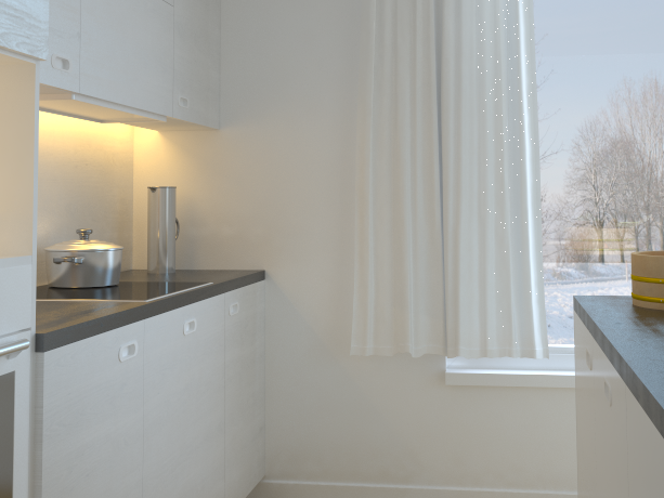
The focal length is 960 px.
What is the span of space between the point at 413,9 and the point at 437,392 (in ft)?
5.18

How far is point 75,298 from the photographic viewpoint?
2892 millimetres

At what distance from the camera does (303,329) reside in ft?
13.4

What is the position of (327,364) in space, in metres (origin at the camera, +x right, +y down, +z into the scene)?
(-0.02, 0.48, 4.08)

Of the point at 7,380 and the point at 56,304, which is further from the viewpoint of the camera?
the point at 56,304

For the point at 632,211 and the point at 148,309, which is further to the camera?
the point at 632,211

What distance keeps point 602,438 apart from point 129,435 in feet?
4.07

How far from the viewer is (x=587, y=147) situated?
3943 millimetres

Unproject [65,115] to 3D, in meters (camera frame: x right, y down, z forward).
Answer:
(-0.91, -0.46, 3.26)

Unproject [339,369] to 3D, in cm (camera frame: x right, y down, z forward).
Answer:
(3, 50, 407)

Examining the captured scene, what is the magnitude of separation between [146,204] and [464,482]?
1.76 metres

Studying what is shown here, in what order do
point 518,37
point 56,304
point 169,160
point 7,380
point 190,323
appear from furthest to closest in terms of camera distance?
point 169,160
point 518,37
point 190,323
point 56,304
point 7,380

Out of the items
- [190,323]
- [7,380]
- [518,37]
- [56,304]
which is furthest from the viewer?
[518,37]

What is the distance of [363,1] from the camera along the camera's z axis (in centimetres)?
392

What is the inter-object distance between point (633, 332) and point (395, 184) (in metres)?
1.94

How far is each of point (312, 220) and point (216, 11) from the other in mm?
986

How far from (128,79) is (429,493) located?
2.08m

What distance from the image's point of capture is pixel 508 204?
3824 millimetres

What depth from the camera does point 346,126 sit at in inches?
158

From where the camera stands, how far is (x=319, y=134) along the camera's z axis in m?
4.04

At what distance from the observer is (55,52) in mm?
2580

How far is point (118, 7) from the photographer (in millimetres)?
2995

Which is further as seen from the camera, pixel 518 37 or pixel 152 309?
pixel 518 37
